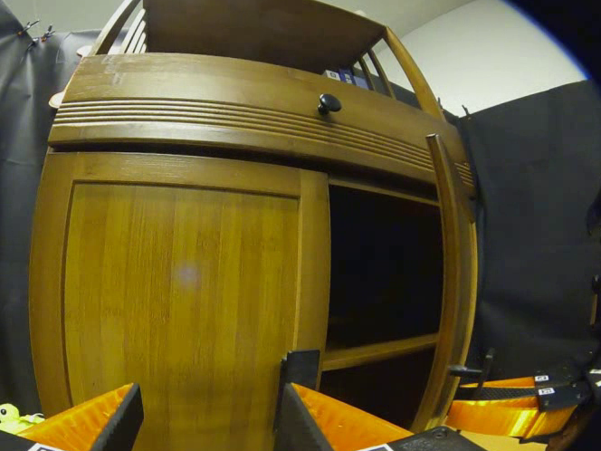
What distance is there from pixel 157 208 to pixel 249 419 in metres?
0.180

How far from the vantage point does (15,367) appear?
1.045 feet

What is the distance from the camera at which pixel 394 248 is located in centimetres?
53.3

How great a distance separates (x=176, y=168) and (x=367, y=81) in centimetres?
61.7

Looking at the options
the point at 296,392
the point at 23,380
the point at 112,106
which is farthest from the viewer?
the point at 23,380

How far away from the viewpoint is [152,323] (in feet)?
0.486

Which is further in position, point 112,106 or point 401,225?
point 401,225

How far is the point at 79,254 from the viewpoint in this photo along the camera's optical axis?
0.449ft

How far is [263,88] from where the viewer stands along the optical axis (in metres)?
0.221

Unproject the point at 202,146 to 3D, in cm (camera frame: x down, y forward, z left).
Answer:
(-6.3, 18.4, 6.4)

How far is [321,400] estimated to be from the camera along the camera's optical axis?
11.8cm

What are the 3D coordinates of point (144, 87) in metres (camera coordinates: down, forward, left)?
(-0.128, 0.179, 0.110)

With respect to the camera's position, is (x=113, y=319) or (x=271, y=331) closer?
(x=113, y=319)

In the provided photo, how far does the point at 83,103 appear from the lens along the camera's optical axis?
155 mm

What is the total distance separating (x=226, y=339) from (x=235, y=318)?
0.017 m

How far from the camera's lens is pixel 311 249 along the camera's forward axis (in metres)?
0.205

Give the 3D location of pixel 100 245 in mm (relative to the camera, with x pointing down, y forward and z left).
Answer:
(12, 144, 120)

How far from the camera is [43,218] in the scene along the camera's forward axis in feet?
0.423

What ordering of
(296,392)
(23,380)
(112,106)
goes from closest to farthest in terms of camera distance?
(296,392) → (112,106) → (23,380)

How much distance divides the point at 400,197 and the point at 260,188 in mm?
203

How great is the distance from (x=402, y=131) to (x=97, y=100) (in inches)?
12.09

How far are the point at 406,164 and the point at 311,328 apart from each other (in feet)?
0.712

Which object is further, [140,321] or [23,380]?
[23,380]
